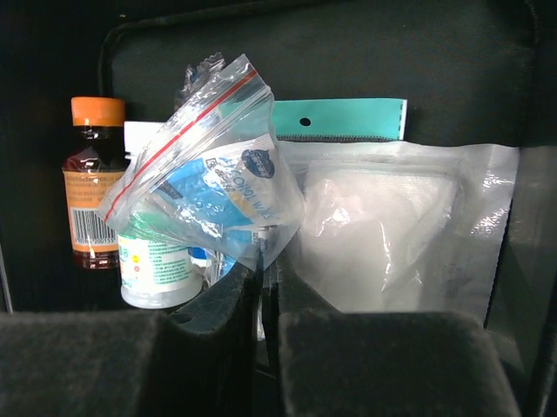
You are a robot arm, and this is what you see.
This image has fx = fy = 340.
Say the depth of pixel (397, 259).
around 14.1 centimeters
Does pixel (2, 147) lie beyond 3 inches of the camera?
yes
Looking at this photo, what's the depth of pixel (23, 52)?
around 18.1 centimeters
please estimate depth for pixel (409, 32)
around 14.2 centimeters
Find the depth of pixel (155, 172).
around 13.1 centimeters
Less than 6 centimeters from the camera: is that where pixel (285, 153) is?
no
